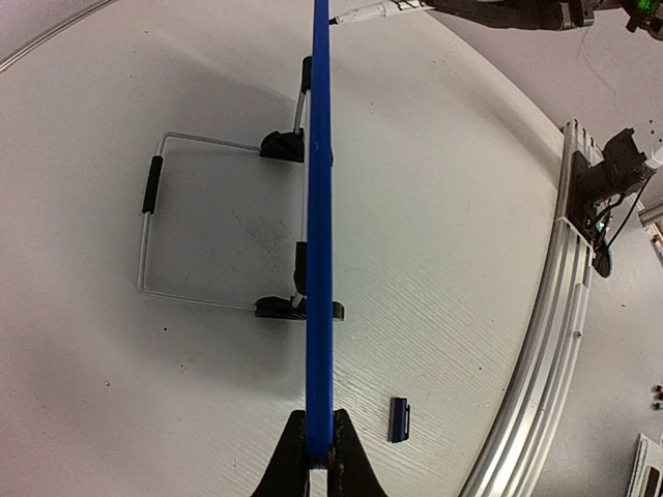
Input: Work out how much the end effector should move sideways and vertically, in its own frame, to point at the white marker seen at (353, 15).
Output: 1.7 centimeters right, 13.0 centimeters up.
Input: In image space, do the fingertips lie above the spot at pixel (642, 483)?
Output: Yes.
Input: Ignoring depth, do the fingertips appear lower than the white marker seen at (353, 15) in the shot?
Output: Yes.
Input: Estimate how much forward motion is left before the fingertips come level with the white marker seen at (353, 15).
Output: About 14.7 centimeters.
